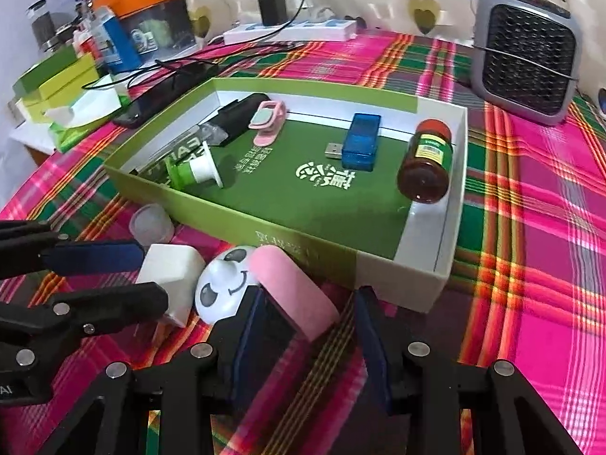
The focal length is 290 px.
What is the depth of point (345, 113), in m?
0.226
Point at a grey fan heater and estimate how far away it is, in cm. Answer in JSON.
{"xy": [530, 56], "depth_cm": 18.0}
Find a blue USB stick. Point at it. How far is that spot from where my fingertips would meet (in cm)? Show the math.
Where the fingertips would meet: at (309, 301), depth ≈ 12.9 cm
Blue USB stick: at (360, 142), depth ≈ 18.9 cm
Forward = object depth - fingertip depth = 18.9 - 12.9 = 6.0 cm
Right of the fingertips ≈ 3.5 cm
Down from the fingertips ≈ -8.9 cm
Total distance = sqrt(forward^2 + right^2 + down^2) = sqrt(6.0^2 + 3.5^2 + (-8.9)^2) = 11.3 cm
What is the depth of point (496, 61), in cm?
20.6
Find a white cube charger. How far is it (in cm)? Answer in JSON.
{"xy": [171, 275], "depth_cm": 13.3}
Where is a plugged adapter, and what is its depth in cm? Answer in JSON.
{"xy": [272, 9], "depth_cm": 42.9}
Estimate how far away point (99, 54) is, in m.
0.497
